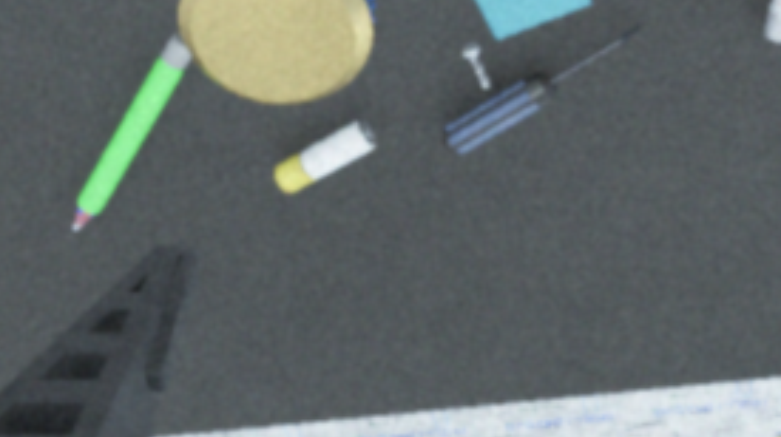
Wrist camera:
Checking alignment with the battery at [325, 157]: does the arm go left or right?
I'd say left.
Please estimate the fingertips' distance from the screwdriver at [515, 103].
Approximately 28.1 cm.
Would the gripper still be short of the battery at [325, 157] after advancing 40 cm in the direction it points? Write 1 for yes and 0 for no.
0
